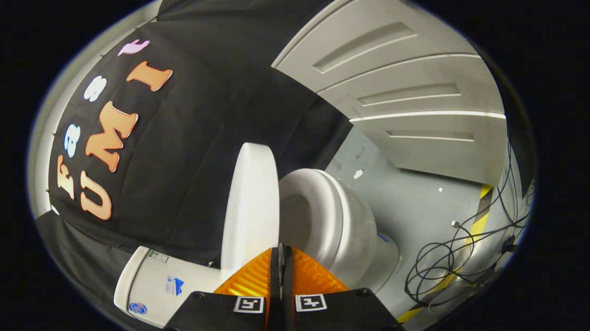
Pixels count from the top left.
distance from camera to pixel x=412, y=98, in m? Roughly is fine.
approximately 0.24 metres
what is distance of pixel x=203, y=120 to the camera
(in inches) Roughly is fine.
approximately 30 inches
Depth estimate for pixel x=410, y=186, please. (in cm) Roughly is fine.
approximately 53 centimetres
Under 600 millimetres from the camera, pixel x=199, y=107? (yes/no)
no
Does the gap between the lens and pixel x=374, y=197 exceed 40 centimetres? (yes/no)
yes
